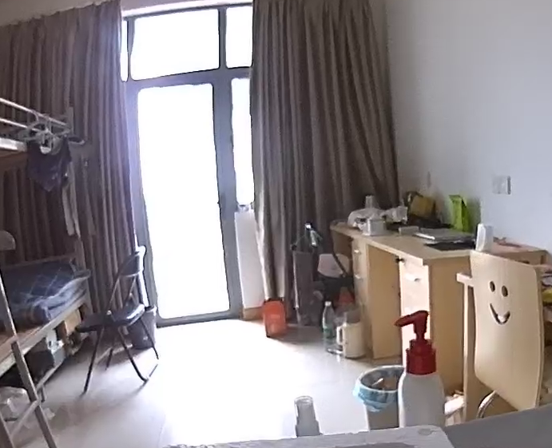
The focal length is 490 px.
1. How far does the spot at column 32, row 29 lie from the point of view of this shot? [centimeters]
358
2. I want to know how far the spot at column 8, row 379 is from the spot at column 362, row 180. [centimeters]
290
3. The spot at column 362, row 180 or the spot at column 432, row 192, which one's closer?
spot at column 432, row 192
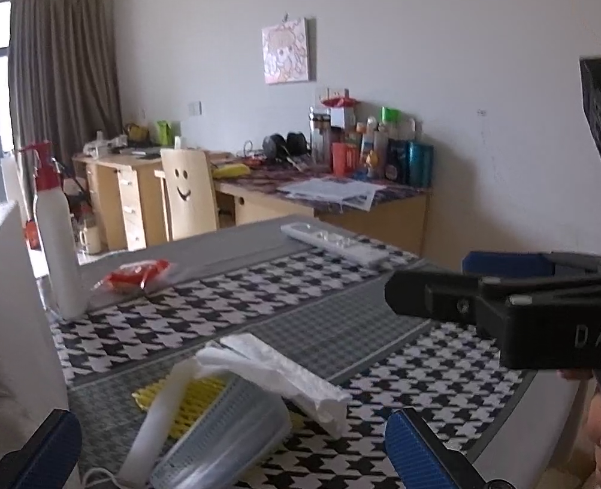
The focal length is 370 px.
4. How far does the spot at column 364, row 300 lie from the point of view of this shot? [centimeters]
42
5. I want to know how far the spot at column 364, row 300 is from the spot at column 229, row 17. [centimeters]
193
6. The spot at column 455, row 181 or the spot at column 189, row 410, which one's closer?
spot at column 189, row 410
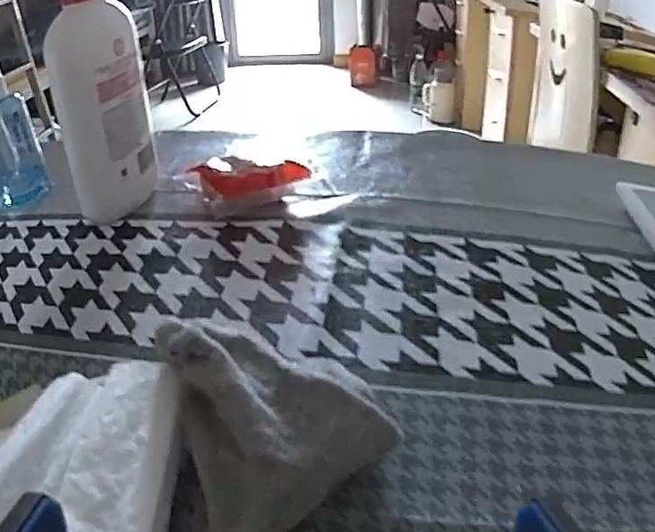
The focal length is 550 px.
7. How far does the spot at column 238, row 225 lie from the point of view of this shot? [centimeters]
33
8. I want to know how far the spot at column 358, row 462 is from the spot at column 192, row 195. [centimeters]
26
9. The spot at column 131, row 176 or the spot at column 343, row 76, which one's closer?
spot at column 131, row 176
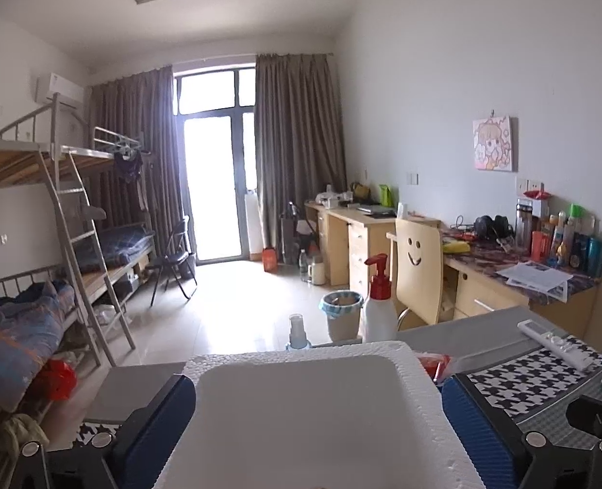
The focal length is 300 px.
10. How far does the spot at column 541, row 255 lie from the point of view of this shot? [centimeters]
96
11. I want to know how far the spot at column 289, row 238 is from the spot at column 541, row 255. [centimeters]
267
